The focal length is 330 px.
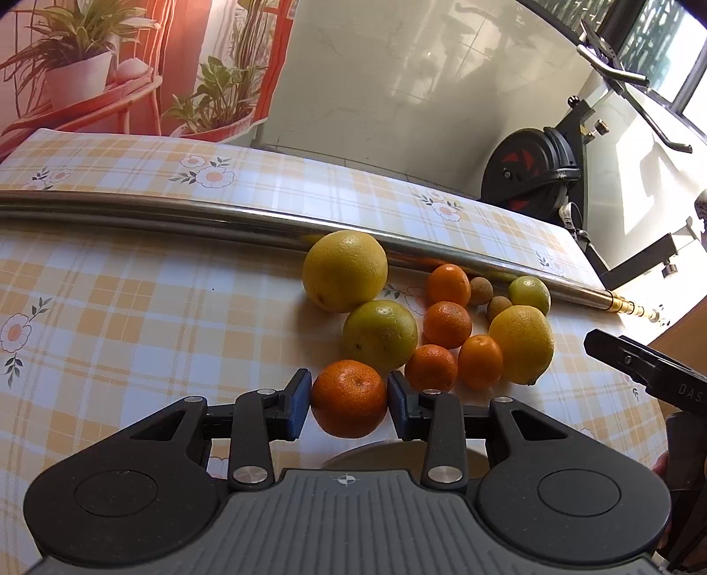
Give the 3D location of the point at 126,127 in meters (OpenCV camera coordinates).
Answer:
(-0.459, -0.358, 0.504)

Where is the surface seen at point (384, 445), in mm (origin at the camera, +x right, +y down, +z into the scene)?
(19, 75, 159)

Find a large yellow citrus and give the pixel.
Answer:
(344,270)

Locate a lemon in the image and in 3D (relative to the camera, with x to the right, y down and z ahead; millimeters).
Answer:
(521,344), at (131, 34, 224)

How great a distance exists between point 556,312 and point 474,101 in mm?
1212

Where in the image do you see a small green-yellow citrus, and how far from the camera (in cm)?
(529, 293), 27.2 cm

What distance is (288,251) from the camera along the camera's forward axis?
10.22 inches

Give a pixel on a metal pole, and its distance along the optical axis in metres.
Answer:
[176, 216], 0.220 metres

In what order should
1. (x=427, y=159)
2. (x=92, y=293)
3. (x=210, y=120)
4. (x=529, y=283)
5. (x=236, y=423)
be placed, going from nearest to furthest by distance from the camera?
(x=236, y=423)
(x=92, y=293)
(x=529, y=283)
(x=210, y=120)
(x=427, y=159)

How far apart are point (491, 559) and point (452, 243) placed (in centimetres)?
33.7

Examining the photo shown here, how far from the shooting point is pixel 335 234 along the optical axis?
215 millimetres

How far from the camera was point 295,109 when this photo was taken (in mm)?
1115

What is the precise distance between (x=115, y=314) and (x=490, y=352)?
258 mm

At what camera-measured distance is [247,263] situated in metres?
0.240

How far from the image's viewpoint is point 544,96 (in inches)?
42.32

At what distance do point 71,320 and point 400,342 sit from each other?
0.219m

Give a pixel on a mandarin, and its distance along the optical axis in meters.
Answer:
(349, 398), 0.125 meters

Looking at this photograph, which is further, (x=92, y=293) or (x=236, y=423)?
(x=92, y=293)

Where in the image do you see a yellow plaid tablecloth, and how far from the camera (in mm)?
(132, 310), 186 mm

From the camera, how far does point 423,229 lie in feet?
1.127

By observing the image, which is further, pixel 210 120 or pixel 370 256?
pixel 210 120

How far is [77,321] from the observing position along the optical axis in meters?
0.165

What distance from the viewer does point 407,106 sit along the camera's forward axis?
45.71 inches
